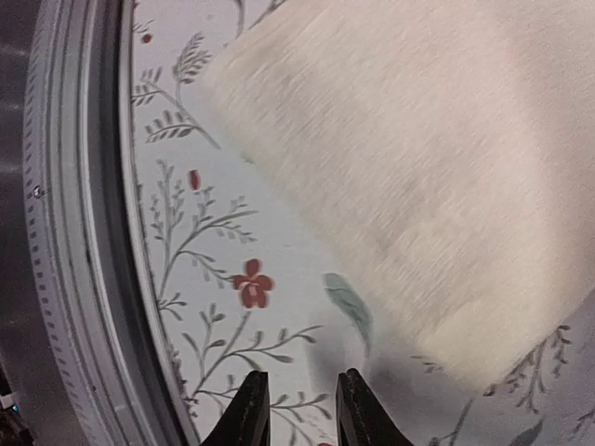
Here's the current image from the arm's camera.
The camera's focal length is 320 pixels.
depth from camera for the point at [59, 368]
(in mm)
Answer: It's about 207 mm away.
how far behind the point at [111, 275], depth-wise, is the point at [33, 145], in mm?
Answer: by 30 mm
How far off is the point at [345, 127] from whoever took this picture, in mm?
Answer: About 100 mm.
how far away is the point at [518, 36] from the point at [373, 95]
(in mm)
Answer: 56 mm
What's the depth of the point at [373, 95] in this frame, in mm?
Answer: Its depth is about 95 mm.
